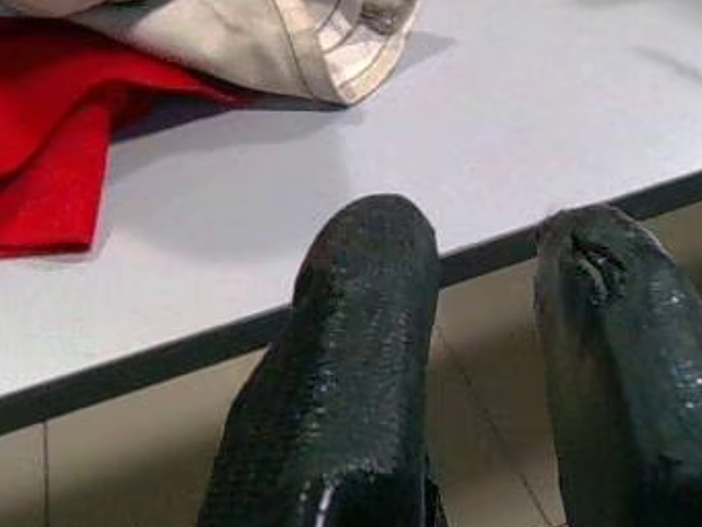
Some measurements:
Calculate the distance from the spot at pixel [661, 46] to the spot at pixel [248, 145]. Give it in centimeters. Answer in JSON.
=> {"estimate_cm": 20.0}
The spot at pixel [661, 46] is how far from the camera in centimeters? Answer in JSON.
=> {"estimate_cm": 38.1}
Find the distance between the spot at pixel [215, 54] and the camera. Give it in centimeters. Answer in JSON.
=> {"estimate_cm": 35.1}
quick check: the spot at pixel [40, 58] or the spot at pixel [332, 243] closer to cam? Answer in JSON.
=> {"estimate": "spot at pixel [332, 243]"}
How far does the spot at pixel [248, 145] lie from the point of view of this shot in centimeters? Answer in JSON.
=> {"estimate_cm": 35.0}
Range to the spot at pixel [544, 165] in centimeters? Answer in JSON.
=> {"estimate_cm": 32.0}
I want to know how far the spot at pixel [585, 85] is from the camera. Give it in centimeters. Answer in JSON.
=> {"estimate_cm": 36.1}
